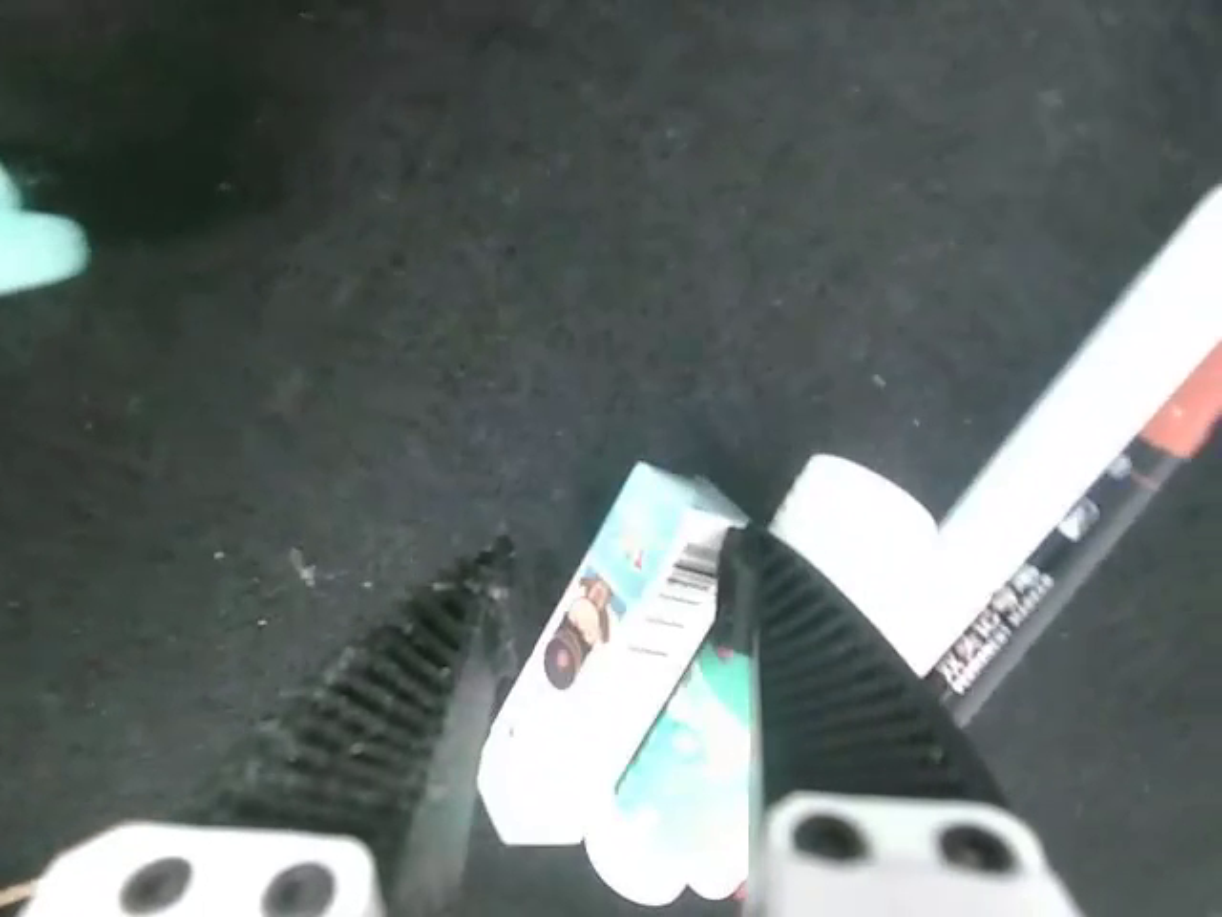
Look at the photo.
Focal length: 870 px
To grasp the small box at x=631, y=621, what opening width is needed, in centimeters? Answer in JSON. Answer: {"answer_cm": 2.2}
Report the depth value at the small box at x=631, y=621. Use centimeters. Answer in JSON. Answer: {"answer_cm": 12.7}
